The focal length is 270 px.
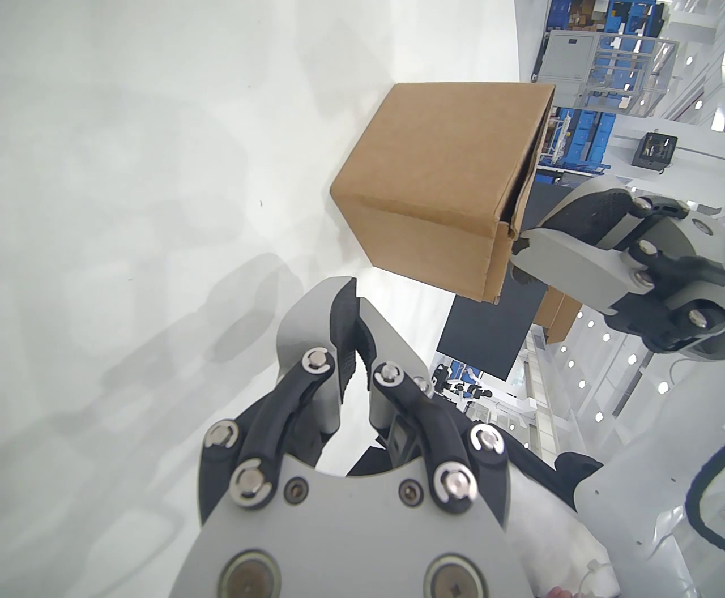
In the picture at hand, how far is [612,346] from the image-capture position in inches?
220.72

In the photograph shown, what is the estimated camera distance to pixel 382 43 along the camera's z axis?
0.438 ft

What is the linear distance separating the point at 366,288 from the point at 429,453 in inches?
5.87

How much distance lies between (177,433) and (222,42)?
0.136m

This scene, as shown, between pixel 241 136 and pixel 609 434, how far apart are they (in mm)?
7342

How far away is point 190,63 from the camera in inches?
2.75

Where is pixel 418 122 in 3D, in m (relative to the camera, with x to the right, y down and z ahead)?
(0.032, -0.088, 0.129)

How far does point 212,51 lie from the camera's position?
2.88 inches

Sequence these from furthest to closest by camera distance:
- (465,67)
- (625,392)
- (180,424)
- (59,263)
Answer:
1. (625,392)
2. (465,67)
3. (180,424)
4. (59,263)

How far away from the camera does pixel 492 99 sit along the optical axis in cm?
11.9

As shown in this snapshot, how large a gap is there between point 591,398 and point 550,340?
6284mm

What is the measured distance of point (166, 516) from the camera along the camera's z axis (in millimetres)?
111

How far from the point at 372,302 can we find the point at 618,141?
313.57 inches

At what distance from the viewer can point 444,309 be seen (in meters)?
0.522

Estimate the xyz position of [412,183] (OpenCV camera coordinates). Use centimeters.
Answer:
(2.5, -5.2, 11.6)

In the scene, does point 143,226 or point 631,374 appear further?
point 631,374

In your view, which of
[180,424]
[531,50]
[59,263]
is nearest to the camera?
[59,263]

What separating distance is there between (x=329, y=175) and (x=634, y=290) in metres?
0.139

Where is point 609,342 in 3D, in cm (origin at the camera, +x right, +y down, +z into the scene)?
(566.6, 87.0, 568.3)

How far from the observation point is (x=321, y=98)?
114 mm

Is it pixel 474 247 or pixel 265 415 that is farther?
pixel 474 247

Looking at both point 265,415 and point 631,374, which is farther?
point 631,374

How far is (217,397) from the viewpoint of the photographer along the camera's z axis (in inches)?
4.56
